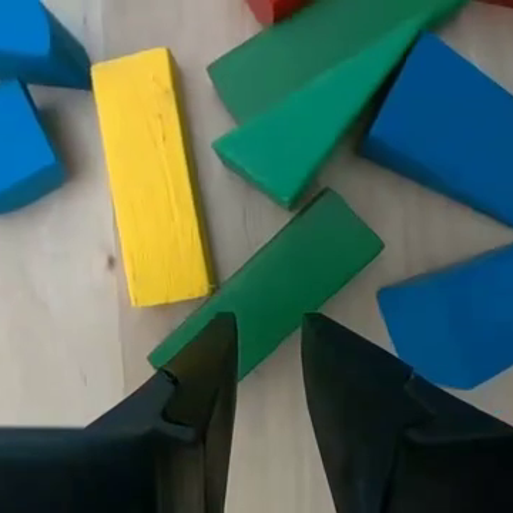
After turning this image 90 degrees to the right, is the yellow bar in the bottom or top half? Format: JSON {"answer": "top"}
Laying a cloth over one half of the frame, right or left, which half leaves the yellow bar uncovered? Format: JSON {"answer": "right"}
